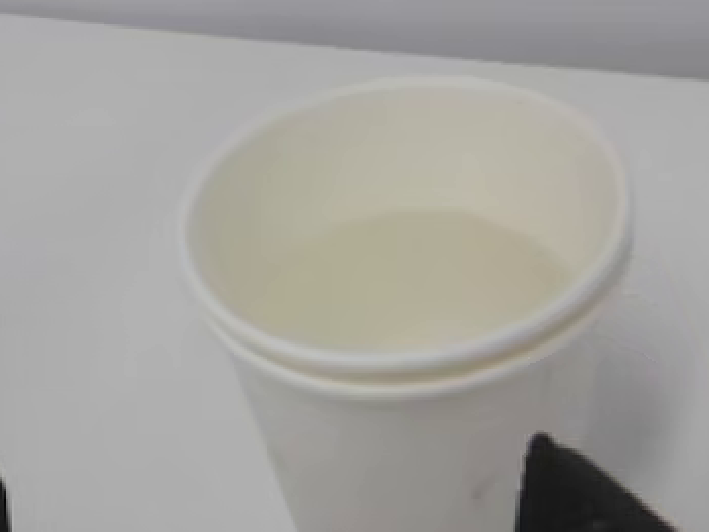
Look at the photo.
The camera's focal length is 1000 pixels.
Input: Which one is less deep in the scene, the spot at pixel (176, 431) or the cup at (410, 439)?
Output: That would be the cup at (410, 439).
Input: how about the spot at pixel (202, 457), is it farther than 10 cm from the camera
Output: yes
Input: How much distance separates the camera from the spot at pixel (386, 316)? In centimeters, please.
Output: I'd say 20.3 cm.
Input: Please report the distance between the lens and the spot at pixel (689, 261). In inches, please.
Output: I'd say 10.8 in.
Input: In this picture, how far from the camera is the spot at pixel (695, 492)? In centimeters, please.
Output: 21.6 cm.
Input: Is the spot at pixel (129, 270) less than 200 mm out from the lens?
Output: no
